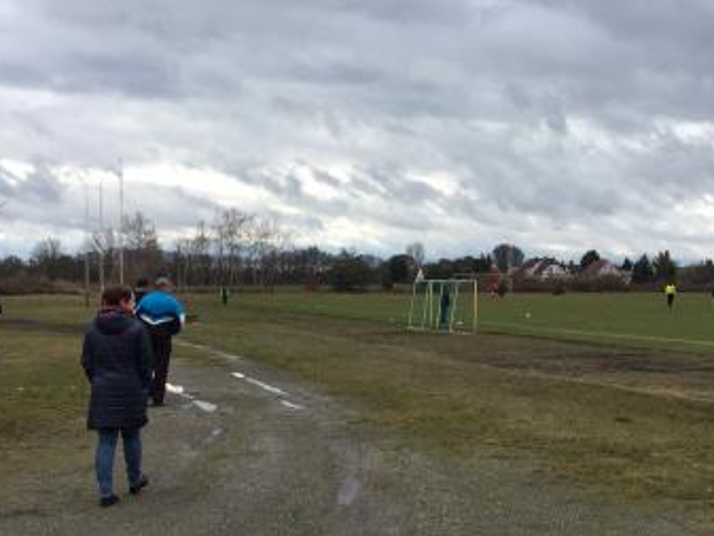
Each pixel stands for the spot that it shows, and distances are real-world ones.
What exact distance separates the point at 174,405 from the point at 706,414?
7.43 metres

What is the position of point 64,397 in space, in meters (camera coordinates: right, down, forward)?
(-4.47, 2.00, 15.64)

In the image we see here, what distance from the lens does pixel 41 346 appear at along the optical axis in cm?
2782

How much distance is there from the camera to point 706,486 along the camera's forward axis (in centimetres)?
829

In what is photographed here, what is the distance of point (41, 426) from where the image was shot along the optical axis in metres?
12.5

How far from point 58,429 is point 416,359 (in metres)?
12.3

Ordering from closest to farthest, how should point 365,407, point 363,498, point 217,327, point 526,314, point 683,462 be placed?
point 363,498 → point 683,462 → point 365,407 → point 217,327 → point 526,314

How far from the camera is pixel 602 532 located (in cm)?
668

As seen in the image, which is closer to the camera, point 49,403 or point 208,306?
point 49,403

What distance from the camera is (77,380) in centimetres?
1824

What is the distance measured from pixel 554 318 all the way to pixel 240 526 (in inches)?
1549

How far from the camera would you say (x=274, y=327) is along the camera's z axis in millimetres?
39497

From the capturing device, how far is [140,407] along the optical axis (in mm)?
8056

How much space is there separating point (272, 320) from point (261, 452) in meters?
35.4

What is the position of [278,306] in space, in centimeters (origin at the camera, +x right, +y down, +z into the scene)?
(-532, 265, 6881)

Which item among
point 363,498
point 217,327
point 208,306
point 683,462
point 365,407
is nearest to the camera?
point 363,498

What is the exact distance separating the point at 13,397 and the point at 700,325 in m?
29.4

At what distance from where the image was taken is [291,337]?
3199cm

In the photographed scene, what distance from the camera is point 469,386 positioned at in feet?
55.6

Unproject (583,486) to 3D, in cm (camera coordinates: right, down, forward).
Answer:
(194, 187, 834)

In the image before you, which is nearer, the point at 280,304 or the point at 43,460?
the point at 43,460

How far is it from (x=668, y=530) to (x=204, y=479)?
13.4 feet

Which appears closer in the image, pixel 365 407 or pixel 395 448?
pixel 395 448
